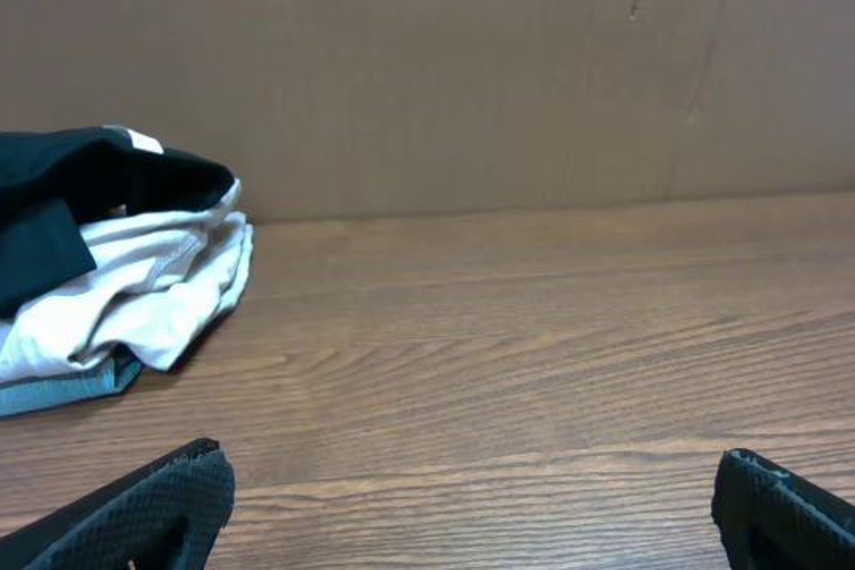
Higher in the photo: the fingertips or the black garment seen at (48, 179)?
The black garment seen at (48, 179).
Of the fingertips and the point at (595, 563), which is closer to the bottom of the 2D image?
The point at (595, 563).
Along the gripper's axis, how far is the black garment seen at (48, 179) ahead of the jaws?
24.9 centimetres.
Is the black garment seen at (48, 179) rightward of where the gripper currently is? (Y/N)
N.
